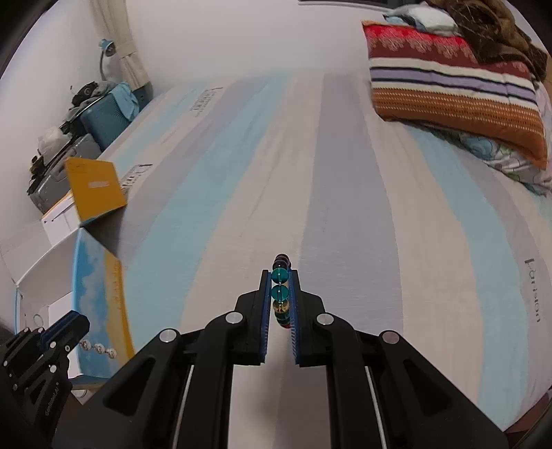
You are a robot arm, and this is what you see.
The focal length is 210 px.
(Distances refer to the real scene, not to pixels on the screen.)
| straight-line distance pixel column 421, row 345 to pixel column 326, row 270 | 17.2 cm |
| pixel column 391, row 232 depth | 31.3 cm |
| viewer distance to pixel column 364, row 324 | 23.2 cm |
